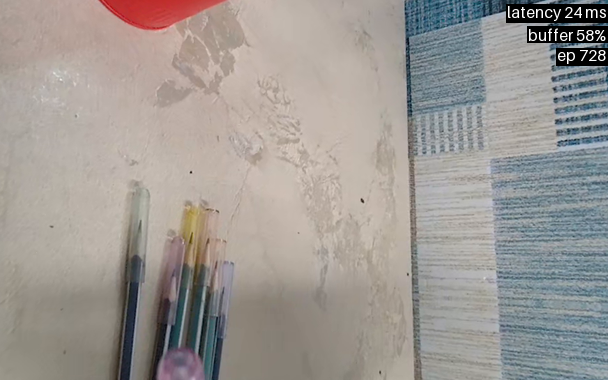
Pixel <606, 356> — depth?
66.6 cm

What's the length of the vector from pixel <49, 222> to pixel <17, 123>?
4.2 cm

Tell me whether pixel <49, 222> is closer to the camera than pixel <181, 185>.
yes

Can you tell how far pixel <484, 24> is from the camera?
78.3 cm

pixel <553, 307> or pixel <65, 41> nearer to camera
pixel <65, 41>

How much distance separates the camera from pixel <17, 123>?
17.9 cm

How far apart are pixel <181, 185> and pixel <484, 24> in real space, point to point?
65.7 cm

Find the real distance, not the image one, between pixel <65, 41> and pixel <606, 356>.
71.8 cm

